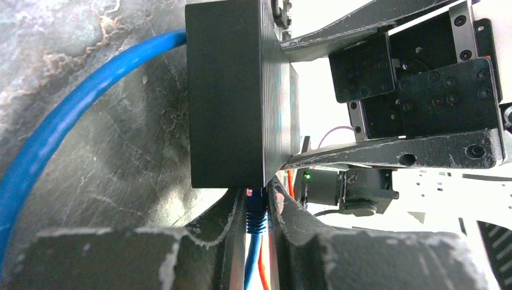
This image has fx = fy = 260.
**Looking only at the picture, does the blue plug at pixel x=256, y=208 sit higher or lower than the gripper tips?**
lower

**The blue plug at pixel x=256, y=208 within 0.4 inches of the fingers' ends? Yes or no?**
no

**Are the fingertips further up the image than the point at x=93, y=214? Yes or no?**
yes

